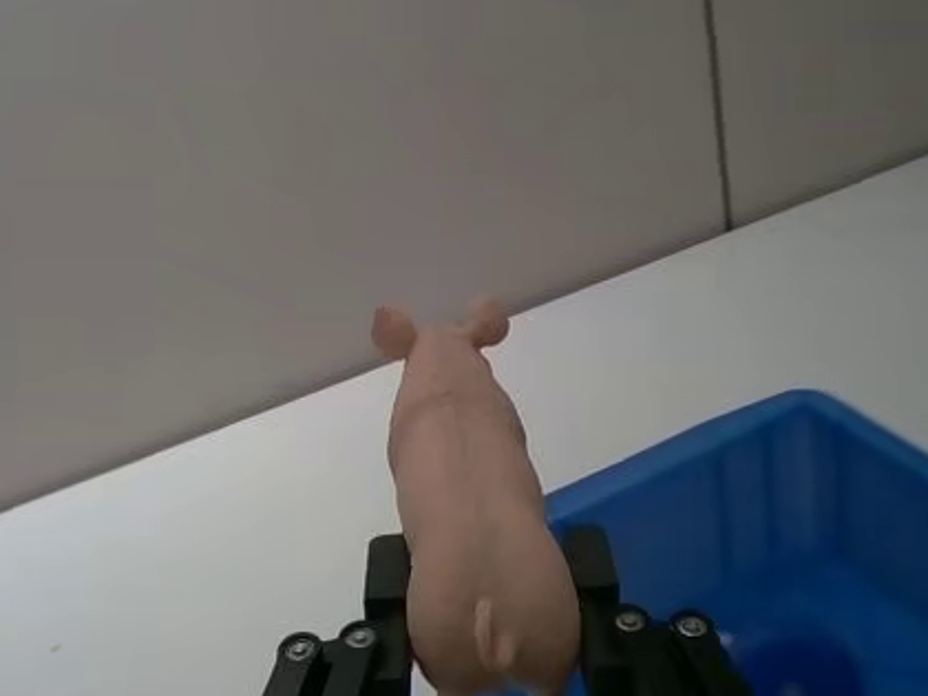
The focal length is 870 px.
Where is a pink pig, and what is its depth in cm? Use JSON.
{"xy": [493, 608], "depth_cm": 14.9}
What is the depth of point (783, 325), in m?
0.52
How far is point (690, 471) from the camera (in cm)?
31.6
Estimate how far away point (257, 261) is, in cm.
52.0
